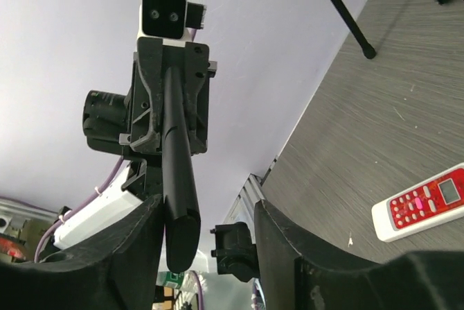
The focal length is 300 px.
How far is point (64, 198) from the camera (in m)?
0.79
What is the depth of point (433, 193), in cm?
34.6
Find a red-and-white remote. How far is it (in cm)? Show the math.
Location: (453, 194)
Opposite edges: (423, 181), (438, 224)
Span in pixels = sqrt((438 - 423)^2 + (224 - 181)^2) = 46 px
True span: about 5.2 cm
Distance = focal length * true span / span in pixels = 300 * 5.2 / 46 = 33.9 cm
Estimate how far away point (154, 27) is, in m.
0.28
